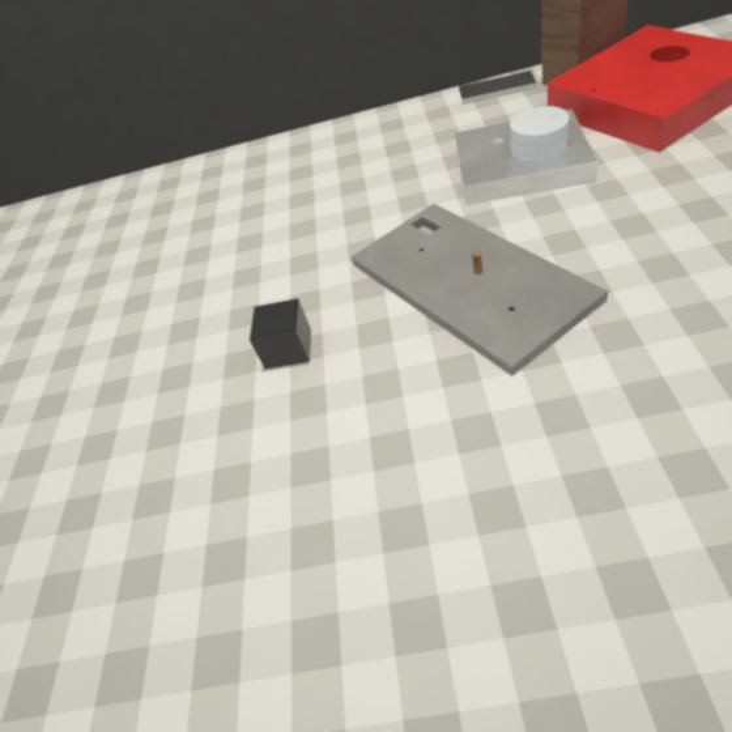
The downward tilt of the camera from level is 47 deg.
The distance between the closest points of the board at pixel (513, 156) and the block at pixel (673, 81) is 0.7 centimetres.
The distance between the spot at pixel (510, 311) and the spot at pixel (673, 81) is 28.7 centimetres.
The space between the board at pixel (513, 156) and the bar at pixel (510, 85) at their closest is 9.2 centimetres.
